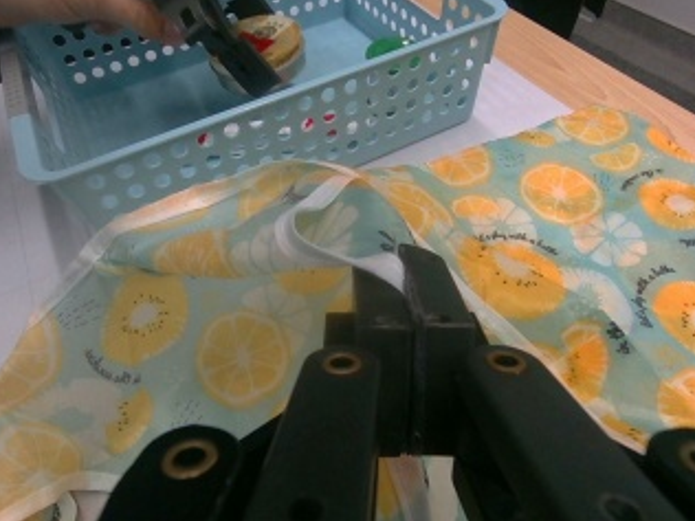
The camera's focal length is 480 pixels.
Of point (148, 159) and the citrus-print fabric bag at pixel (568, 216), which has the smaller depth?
point (148, 159)
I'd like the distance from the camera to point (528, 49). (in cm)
The camera is 44 cm from point (528, 49).
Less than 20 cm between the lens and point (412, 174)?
no
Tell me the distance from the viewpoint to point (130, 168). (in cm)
It's roughly 24 cm from the lens.
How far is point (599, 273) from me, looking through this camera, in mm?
Estimated at 268 mm.
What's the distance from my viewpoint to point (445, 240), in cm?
Looks like 28 cm.
